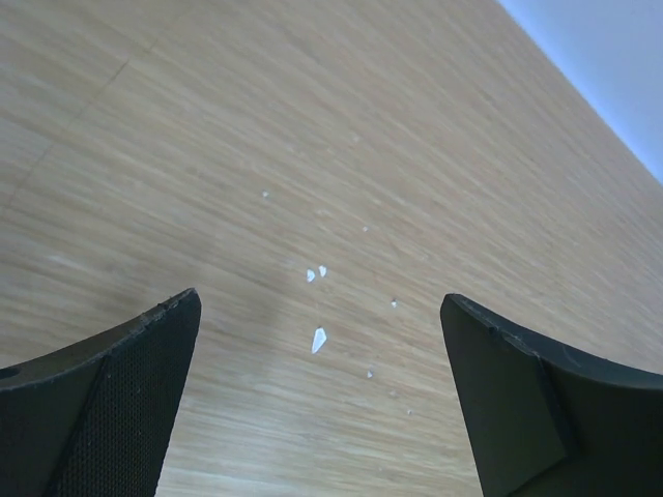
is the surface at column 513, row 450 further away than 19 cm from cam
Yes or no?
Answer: no
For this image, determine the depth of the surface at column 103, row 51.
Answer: 21.7 cm
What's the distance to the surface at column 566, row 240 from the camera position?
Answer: 47.7 cm
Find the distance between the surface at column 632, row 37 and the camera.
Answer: 53.3 cm
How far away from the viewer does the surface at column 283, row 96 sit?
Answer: 28.1 cm
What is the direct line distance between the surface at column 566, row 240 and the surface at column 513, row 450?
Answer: 45.3 cm
